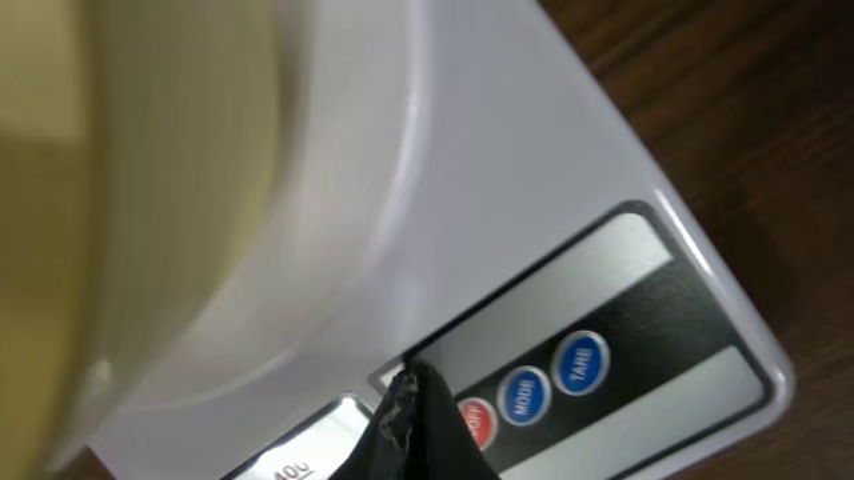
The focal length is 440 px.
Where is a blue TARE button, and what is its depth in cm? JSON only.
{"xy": [582, 355], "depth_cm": 9.1}
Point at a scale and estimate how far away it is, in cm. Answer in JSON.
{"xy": [547, 282], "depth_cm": 8.7}
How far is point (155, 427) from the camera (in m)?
0.109
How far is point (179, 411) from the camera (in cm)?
10.7
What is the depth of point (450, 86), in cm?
8.1
